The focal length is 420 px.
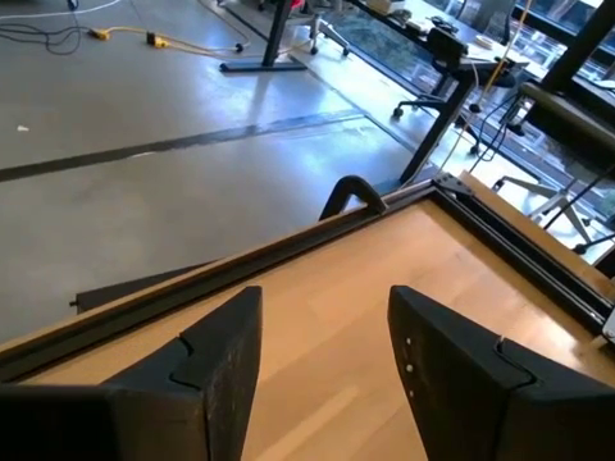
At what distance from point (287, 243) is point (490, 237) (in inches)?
13.80

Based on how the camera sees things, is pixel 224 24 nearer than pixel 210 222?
No

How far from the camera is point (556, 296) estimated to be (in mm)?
613

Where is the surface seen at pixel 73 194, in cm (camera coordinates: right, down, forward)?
(-93.1, -14.6, 160.5)

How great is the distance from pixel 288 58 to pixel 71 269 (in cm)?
272.8

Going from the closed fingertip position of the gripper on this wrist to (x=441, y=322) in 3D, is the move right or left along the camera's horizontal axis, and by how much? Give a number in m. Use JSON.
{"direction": "right", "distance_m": 0.021}

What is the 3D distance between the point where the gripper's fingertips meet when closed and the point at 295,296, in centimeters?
35.0

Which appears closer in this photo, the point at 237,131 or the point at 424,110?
the point at 237,131

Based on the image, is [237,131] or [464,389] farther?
[237,131]

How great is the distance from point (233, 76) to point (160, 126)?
3.105ft

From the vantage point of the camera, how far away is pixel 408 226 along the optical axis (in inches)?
24.80

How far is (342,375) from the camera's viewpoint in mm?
403

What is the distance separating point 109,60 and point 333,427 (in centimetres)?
273.8

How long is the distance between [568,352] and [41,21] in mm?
3217

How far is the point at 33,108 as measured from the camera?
6.235 feet

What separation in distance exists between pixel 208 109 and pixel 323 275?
222.1cm

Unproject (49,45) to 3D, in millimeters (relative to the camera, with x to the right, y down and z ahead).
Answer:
(-1523, -1092, 2369)

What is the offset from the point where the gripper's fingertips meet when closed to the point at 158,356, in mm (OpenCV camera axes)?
(-29, 0, -45)

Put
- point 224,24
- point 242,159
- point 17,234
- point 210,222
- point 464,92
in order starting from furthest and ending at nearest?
point 224,24, point 242,159, point 464,92, point 210,222, point 17,234

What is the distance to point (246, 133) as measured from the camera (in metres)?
2.42

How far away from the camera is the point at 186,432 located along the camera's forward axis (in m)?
0.05

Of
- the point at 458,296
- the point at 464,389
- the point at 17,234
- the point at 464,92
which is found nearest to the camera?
the point at 464,389

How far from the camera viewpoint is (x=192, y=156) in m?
2.08

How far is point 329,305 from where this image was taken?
463 millimetres

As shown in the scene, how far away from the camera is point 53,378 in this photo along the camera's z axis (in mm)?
309

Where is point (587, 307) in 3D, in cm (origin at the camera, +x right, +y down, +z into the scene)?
(39.7, 11.0, 60.0)

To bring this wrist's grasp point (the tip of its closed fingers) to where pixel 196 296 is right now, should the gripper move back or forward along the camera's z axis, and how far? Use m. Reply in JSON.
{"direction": "forward", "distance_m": 0.289}
